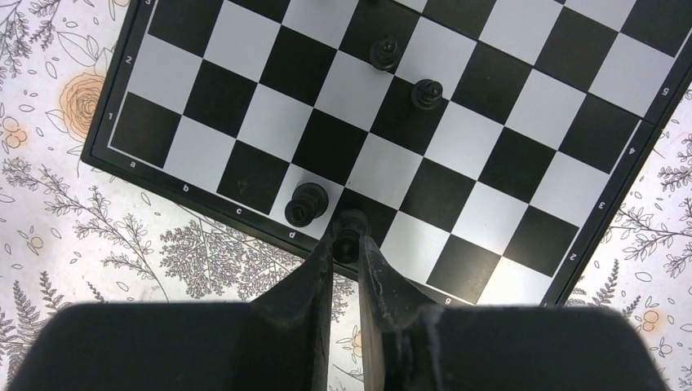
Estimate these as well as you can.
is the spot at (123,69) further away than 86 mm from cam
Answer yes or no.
yes
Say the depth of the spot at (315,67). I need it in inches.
The spot at (315,67) sits about 7.2 in away.
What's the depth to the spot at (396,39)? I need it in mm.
About 177 mm from the camera.
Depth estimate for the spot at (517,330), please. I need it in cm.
The spot at (517,330) sits about 3.2 cm away.
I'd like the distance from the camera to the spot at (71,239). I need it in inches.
I'd say 8.5 in.
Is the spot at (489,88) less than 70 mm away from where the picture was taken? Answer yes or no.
no
